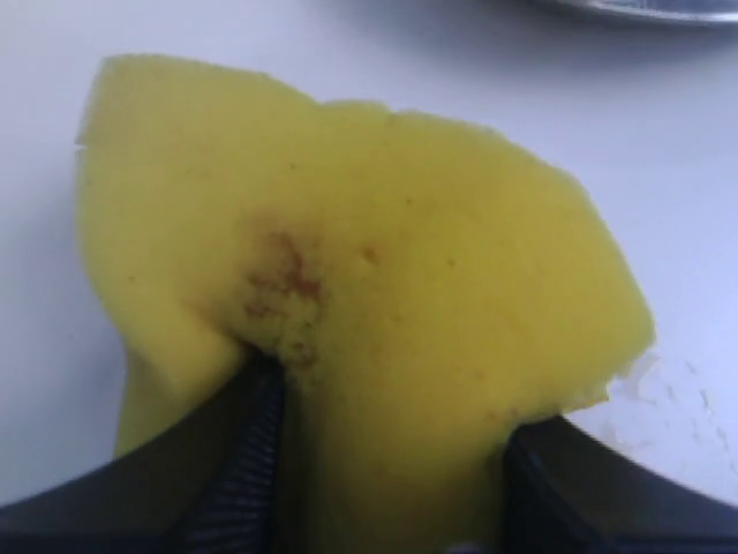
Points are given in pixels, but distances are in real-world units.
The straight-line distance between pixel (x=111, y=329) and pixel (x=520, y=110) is 14.0cm.
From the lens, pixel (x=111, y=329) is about 16.8cm away.
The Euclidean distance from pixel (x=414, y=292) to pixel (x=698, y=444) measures 11.5cm.
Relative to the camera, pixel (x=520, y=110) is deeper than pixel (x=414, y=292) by 9.5cm.
